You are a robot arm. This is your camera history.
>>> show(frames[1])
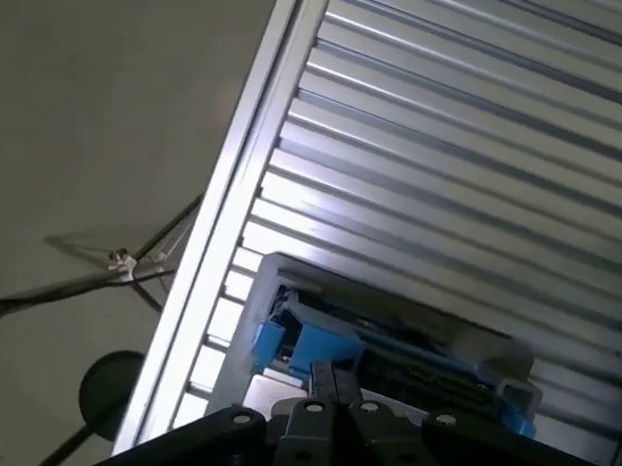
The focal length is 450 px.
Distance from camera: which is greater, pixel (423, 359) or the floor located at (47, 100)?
floor located at (47, 100)
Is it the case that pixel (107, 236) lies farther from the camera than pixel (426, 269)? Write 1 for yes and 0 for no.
1
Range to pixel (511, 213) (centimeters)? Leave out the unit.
34.1
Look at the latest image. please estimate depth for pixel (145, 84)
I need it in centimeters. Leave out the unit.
114.3
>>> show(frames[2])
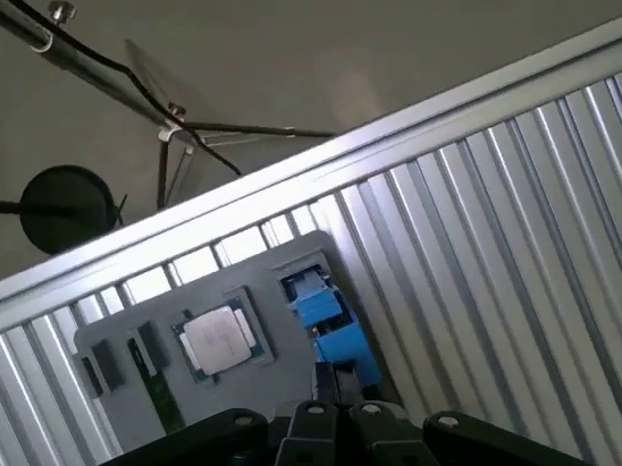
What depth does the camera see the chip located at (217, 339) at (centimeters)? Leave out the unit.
31.5
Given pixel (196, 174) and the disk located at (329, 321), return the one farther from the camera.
pixel (196, 174)
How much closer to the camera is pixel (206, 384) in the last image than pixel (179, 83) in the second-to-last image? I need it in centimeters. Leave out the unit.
82.3
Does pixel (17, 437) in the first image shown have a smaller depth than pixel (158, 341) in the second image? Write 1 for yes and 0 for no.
0
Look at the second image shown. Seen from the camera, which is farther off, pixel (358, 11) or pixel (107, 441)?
pixel (358, 11)
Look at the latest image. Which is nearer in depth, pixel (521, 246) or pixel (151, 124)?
pixel (521, 246)
